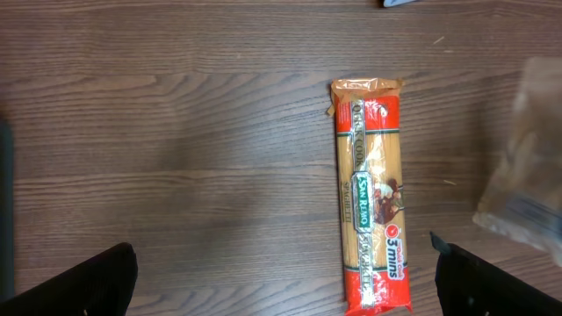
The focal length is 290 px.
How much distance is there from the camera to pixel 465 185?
0.42 metres

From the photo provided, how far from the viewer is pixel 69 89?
1.158ft

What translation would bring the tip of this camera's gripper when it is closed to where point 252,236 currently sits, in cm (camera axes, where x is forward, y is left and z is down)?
(29.0, 4.0, 7.1)

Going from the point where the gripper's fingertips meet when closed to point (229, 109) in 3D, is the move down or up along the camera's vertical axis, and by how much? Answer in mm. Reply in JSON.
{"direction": "up", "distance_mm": 99}

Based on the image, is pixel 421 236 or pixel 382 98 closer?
pixel 382 98

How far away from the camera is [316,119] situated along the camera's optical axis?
0.39m

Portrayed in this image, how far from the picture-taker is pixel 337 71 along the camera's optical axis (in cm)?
39.2

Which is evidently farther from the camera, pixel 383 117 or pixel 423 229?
pixel 423 229

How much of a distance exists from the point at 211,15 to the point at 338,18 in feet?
0.56

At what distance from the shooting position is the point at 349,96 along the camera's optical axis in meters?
0.38

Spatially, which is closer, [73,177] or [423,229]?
[73,177]

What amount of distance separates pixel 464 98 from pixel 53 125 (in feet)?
1.83

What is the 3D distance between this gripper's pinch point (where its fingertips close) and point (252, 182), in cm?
29.1

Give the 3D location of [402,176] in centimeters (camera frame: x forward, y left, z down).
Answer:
(40.9, -17.2, 2.6)

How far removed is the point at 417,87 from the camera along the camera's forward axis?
40.7 centimetres

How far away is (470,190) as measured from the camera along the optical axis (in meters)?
0.42

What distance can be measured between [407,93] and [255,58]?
0.720 ft

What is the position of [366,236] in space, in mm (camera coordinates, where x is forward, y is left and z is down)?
(364, -107, 99)

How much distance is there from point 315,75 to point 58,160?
34.8 centimetres

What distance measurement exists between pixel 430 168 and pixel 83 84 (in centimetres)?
48.1

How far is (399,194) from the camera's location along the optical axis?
0.38m

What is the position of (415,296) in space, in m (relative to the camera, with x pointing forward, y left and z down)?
(0.417, -0.196, 0.203)

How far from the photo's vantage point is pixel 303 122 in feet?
1.28

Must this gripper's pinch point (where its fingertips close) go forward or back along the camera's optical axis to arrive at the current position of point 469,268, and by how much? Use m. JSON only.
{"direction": "back", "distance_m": 0.019}

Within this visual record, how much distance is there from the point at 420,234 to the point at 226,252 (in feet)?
0.92
